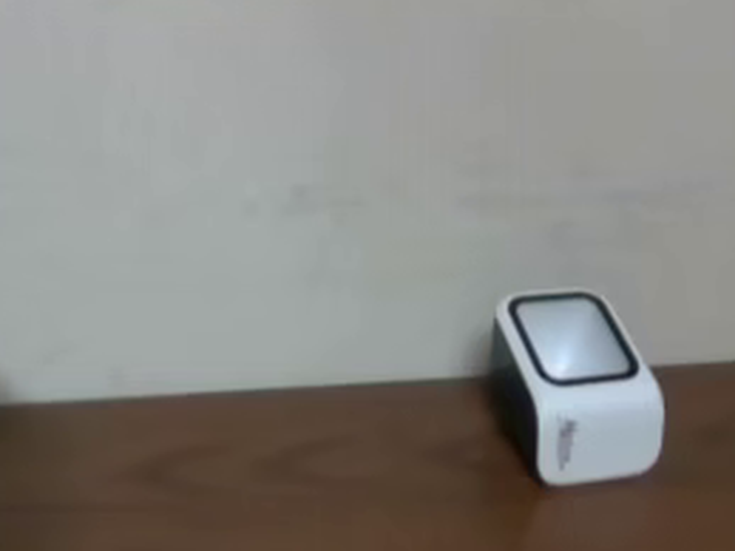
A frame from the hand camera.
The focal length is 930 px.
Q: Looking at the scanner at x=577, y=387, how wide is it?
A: Roughly 11.1 cm.
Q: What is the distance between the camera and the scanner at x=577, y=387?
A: It's about 56.0 cm away.
